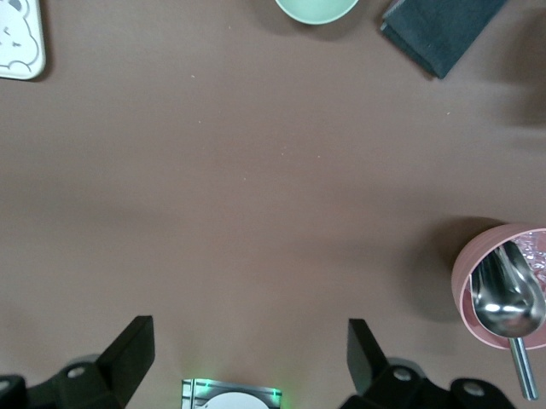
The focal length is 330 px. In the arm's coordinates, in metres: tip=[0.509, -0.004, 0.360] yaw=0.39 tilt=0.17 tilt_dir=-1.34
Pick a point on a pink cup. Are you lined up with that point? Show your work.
Pink cup: at (484, 243)
Where the gripper would land: (271, 179)
Error right in the picture ≈ 0.303 m
Error up in the picture ≈ -0.083 m
Picture right, in the arm's axes = (cos(yaw), sin(yaw)) = (cos(0.39), sin(0.39)) = (0.925, 0.380)
Picture up, in the arm's axes = (-sin(yaw), cos(yaw)) = (-0.380, 0.925)
Move = error right × picture right + error up × picture up = 0.303 × (0.925, 0.380) + (-0.083) × (-0.380, 0.925) = (0.312, 0.038) m
Goal = tip + move = (0.509, -0.004) + (0.312, 0.038) = (0.821, 0.034) m
Length of the move = √(0.312² + 0.038²) = 0.314 m
Lined up (within 0.02 m)? 0.314 ≥ 0.02, so no
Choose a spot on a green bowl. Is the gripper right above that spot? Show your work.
Green bowl: at (322, 14)
Where the gripper would land: (271, 179)
Error right in the picture ≈ 0.069 m
Error up in the picture ≈ 0.217 m
Picture right, in the arm's axes = (cos(yaw), sin(yaw)) = (cos(0.39), sin(0.39)) = (0.925, 0.380)
Picture up, in the arm's axes = (-sin(yaw), cos(yaw)) = (-0.380, 0.925)
Move = error right × picture right + error up × picture up = 0.069 × (0.925, 0.380) + 0.217 × (-0.380, 0.925) = (-0.019, 0.227) m
Goal = tip + move = (0.509, -0.004) + (-0.019, 0.227) = (0.490, 0.223) m
Length of the move = √((-0.019)² + 0.227²) = 0.228 m
Lined up (within 0.02 m)? 0.228 ≥ 0.02, so no
